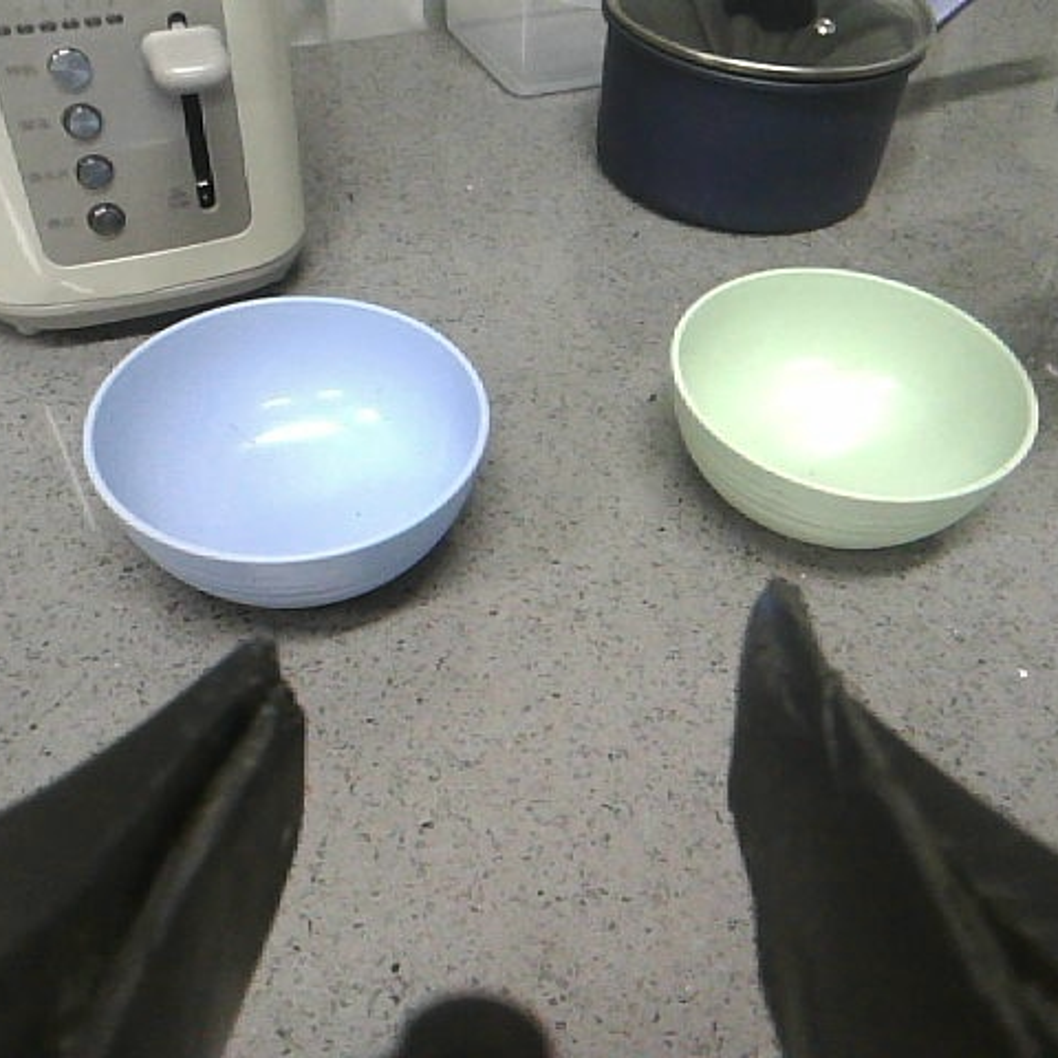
Please state where the toaster is relative to the camera as three numbers (x, y, z) in cm, using axes x right, y down, z forward.
(-16.3, -12.8, 41.2)

